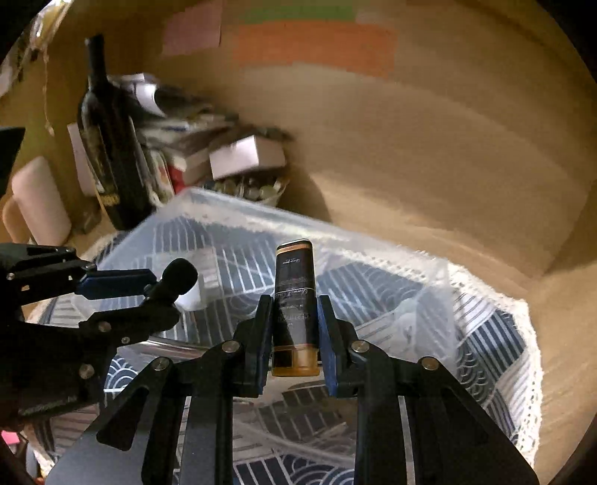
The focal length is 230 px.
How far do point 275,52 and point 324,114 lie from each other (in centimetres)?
10.7

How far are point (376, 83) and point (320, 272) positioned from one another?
217 mm

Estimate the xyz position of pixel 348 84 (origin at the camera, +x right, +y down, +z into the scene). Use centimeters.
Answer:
(6.2, -18.1, 20.4)

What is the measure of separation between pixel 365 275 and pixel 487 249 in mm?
186

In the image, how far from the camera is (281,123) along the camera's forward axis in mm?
271

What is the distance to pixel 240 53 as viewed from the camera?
22.2cm

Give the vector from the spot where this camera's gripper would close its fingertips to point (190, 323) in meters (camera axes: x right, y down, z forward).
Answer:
(-0.092, 0.031, 0.055)

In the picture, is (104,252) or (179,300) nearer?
(179,300)

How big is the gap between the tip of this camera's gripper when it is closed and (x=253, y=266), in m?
0.121

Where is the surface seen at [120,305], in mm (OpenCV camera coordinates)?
(-138, 47, 142)

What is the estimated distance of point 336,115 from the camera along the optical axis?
234mm

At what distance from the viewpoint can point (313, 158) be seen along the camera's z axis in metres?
0.283

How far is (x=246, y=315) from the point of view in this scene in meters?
0.197

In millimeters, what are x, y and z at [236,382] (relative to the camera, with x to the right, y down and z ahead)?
(-18, 45, 65)

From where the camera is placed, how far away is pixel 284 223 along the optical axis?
239 millimetres

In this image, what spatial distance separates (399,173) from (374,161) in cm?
3.4

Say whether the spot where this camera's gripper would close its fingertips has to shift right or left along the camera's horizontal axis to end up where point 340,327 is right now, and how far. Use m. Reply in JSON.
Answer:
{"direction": "right", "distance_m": 0.019}

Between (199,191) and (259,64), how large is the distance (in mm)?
189

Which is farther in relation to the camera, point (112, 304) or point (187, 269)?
point (112, 304)

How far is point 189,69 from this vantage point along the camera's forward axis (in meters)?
0.262

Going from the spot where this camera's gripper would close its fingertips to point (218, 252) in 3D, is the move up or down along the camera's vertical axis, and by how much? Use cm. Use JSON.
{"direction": "up", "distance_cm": 3.0}

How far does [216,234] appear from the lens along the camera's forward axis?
0.864ft

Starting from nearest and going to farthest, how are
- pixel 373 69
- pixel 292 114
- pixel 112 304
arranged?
pixel 112 304, pixel 373 69, pixel 292 114

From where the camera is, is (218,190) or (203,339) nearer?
(203,339)

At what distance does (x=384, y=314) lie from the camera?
0.207 meters

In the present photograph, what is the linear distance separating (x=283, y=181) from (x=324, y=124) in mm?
90

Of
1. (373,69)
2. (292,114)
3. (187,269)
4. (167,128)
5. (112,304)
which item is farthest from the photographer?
(292,114)
